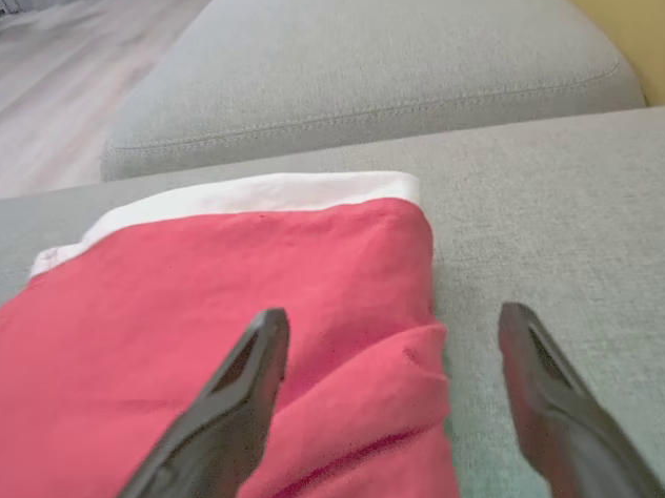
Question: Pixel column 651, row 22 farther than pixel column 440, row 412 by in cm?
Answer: 35

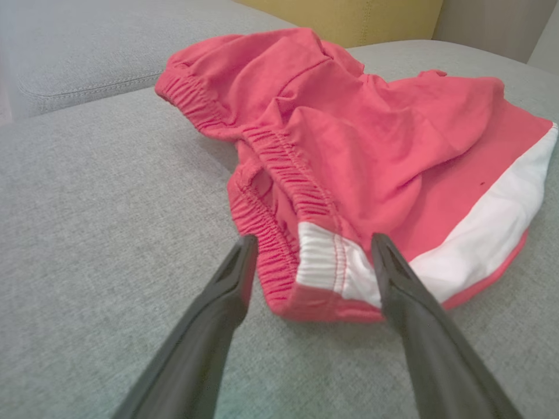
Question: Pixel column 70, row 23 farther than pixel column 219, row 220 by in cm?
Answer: 39

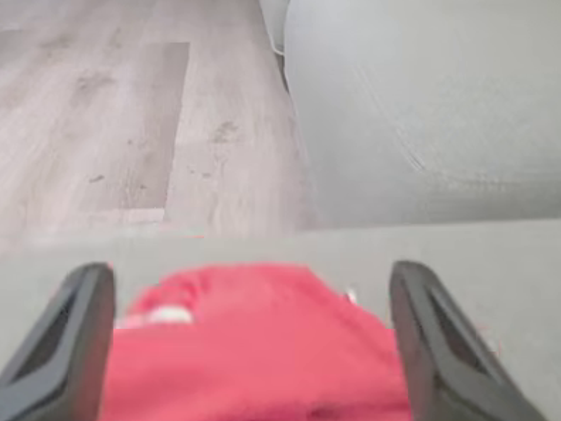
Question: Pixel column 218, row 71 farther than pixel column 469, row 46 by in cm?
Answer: 117

